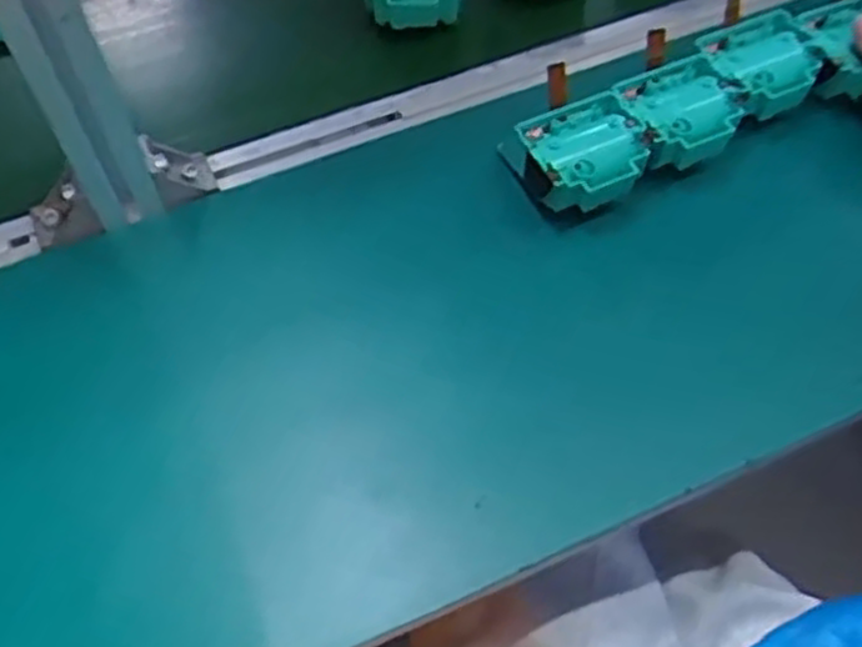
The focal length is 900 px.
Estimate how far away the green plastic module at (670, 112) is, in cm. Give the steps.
Opposite edges: (650, 156), (744, 113)
Physical size ≈ 6.6 cm
Size in pixels = sqrt((744 - 650)^2 + (156 - 113)^2) = 103 px
Depth = focal length * physical size / size in pixels = 900 * 6.6 / 103 = 57.7 cm
